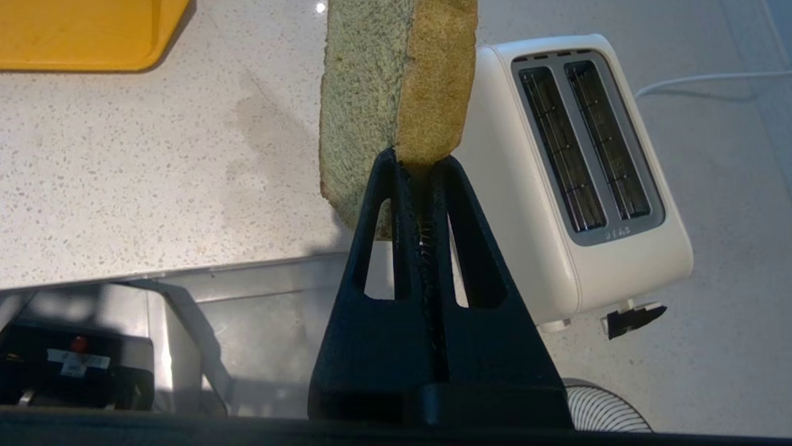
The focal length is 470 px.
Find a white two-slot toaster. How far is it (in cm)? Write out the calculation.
Location: (579, 160)
Edge pixels: (510, 43), (614, 303)
Apparent span = sqrt((614 - 510)^2 + (303 - 43)^2) = 280 px
Actual span: about 20.2 cm
Distance from the camera = focal length * actual span / apparent span = 470 * 20.2 / 280 = 33.9 cm
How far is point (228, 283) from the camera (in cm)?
44.0
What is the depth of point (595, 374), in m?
0.478
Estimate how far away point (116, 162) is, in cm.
42.4
